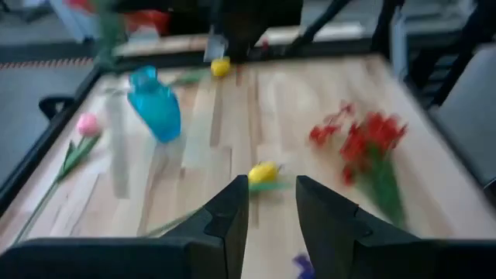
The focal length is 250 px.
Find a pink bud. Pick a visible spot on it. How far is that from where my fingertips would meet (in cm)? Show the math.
Where the fingertips would meet: at (273, 185), depth ≈ 11.0 cm
Pink bud: at (86, 123), depth ≈ 49.2 cm
Forward = object depth − fingertip depth = 49.2 − 11.0 = 38.2 cm
Right of the fingertips ≈ -33.4 cm
Down from the fingertips ≈ -5.5 cm
Straight-line distance = √(forward² + right² + down²) = √(38.2² + (-33.4)² + (-5.5)²) = 51.0 cm
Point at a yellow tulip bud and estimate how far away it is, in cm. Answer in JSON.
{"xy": [263, 172], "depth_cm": 37.8}
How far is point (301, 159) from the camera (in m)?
0.426
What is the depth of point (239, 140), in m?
0.466
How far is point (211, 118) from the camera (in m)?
0.513
